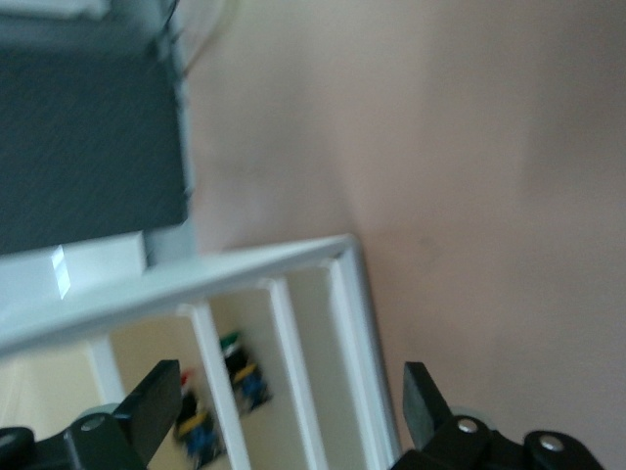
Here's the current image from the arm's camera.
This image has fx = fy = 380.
Query: How far from the camera would you say the point at (x=194, y=421) is?
Result: approx. 0.324m
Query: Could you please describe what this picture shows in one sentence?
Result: A blurry view from a gripper's camera shows a pale divided tray or shelf holding two small colourful figures, with a dark grey panel at the upper left and a plain beige-pink surface on the right.
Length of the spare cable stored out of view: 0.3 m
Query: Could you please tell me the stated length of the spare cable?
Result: The stated length of the spare cable is 0.3 m.
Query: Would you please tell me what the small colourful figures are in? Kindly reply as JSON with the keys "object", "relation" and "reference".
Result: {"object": "small colourful figures", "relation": "in", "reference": "pale divided tray or shelf"}
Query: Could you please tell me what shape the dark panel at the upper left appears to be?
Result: The dark panel appears to be roughly rectangular, with part of it cut off by the edge of the photo.
Query: Check whether the distance from the camera to point (x=447, y=394) is below 0.7m.
Result: yes
